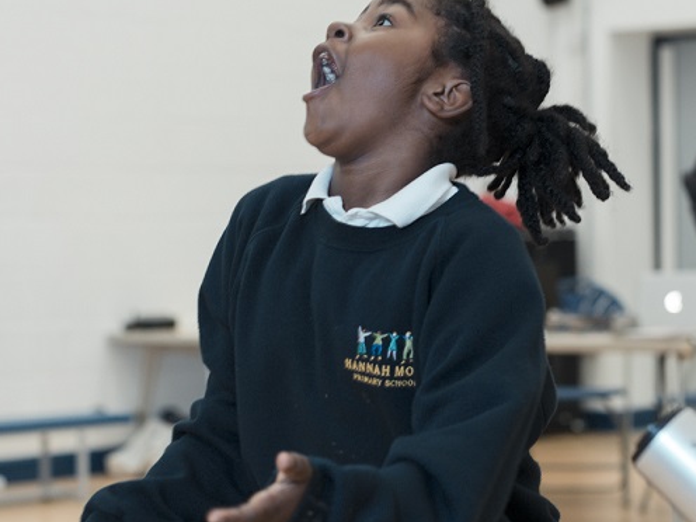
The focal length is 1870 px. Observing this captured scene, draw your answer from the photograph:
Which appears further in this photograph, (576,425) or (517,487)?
(576,425)

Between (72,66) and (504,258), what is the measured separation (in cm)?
647

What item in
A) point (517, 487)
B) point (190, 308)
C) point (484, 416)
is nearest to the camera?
point (484, 416)

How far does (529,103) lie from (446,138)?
0.12 m

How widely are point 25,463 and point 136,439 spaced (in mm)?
468

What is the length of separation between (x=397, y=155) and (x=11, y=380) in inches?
243

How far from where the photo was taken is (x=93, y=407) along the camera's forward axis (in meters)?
8.06

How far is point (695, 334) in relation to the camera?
655cm

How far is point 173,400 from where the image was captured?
828 cm

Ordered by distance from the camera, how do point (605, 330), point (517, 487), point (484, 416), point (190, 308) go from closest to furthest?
point (484, 416)
point (517, 487)
point (605, 330)
point (190, 308)

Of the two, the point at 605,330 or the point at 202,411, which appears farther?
the point at 605,330

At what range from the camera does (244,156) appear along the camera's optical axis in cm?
857

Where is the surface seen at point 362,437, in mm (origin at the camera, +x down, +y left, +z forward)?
(163, -14, 1734)

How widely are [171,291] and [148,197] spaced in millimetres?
439

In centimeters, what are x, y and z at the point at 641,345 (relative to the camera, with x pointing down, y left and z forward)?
(29, -100, 639)

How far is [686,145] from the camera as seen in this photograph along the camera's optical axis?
9440 millimetres

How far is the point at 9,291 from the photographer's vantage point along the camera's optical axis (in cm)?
774

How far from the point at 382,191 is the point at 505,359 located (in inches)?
11.6

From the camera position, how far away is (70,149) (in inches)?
313

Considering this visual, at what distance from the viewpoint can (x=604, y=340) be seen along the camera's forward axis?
658 centimetres

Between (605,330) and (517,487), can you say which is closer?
(517,487)

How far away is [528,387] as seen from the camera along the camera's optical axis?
155 centimetres

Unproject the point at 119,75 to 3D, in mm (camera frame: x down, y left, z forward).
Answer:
(-804, 986, 8110)
